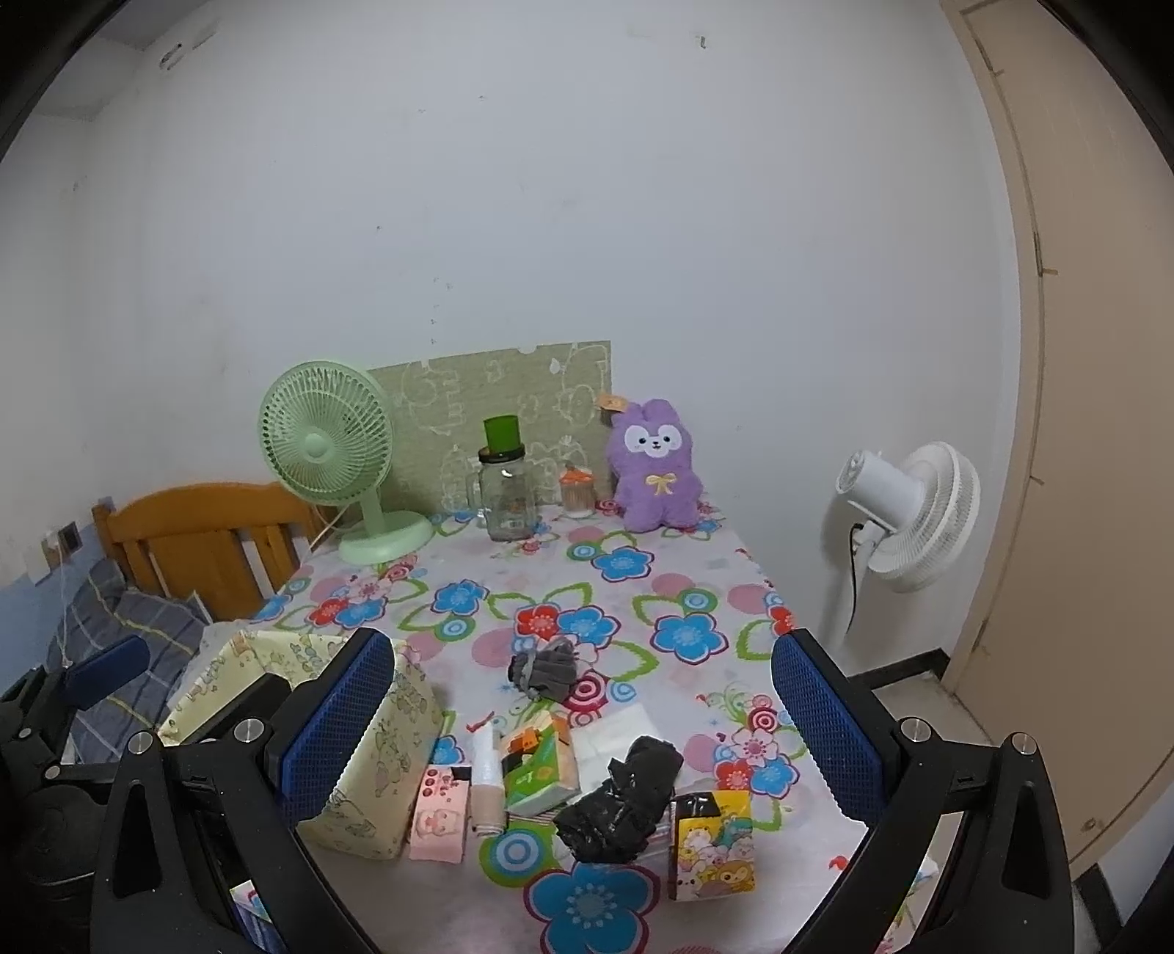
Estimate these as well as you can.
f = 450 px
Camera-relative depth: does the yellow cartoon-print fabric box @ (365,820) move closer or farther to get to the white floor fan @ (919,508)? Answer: farther
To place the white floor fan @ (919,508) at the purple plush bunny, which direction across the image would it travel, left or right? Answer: left
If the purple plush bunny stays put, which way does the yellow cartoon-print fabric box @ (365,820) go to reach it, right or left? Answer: right
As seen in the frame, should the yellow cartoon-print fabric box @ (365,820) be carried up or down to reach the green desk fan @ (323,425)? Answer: up
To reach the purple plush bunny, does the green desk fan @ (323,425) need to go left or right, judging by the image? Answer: right
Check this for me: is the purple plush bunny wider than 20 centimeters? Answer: No
